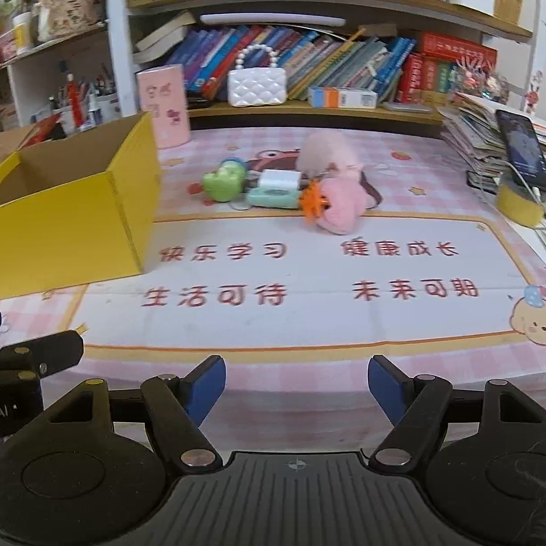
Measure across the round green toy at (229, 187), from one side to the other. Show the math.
Real size ≈ 4.8 cm
Edge pixels: (216, 168), (238, 199)
Size in pixels = √((238 - 216)² + (199 - 168)²) = 38 px
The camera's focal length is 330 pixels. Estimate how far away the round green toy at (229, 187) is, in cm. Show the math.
Distance from the camera = focal length · real size / size in pixels = 330 · 4.8 / 38 = 41.7 cm
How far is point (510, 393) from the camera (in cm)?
7.4
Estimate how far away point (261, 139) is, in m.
0.590
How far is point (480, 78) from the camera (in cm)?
57.7
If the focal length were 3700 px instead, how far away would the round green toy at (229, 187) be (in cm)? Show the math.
Distance from the camera = focal length · real size / size in pixels = 3700 · 4.8 / 38 = 467.4 cm
